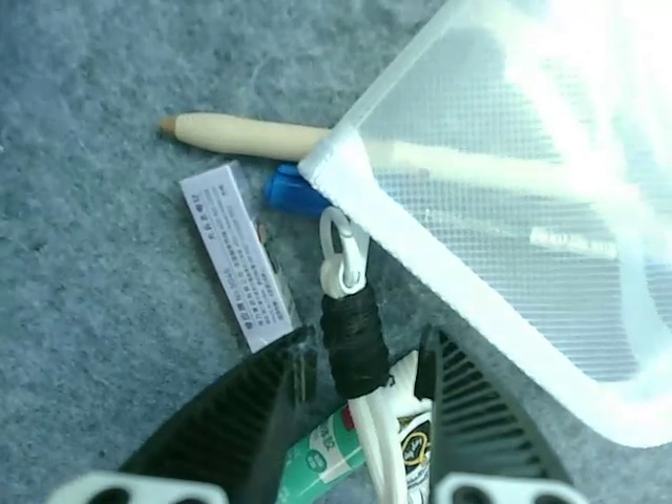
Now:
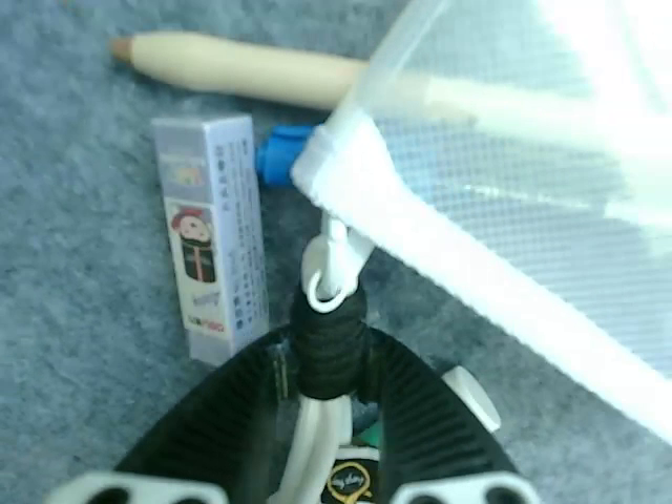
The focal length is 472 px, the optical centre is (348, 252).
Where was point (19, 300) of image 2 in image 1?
[64, 314]
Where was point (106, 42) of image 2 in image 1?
[155, 116]
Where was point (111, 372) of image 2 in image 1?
[137, 375]
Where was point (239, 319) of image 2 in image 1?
[247, 321]
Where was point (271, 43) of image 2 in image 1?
[278, 119]
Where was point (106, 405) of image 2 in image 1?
[131, 405]
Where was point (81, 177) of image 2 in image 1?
[126, 215]
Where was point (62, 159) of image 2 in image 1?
[112, 200]
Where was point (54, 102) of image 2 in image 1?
[109, 158]
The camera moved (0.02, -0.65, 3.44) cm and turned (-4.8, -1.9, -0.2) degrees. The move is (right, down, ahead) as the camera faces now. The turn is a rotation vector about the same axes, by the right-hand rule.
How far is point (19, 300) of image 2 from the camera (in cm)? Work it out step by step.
Match in image 1: (64, 314)
Lens distortion: small
Without the rotation = (64, 314) rotated by (4.8, 1.9, 0.2) degrees = (87, 272)
Shift in x = 87 - 19 = 68 px
Pixels from centre = 87 - 348 = -261 px
Depth = (focal length * move right - pixels from centre * move ahead) / shift = (472 * 0.02 - (-261) * 3.44) / 68 = (9.44 - (-897.84)) / 68 = 907.28 / 68 = 13.3 cm
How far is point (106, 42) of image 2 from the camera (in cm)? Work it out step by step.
Match in image 1: (155, 116)
Lens distortion: small
Without the rotation = (155, 116) rotated by (4.8, 1.9, 0.2) degrees = (168, 73)
Shift in x = 168 - 106 = 62 px
Pixels from centre = 168 - 348 = -180 px
Depth = (focal length * move right - pixels from centre * move ahead) / shift = (472 * 0.02 - (-180) * 3.44) / 62 = (9.44 - (-619.2)) / 62 = 628.64 / 62 = 10.1 cm
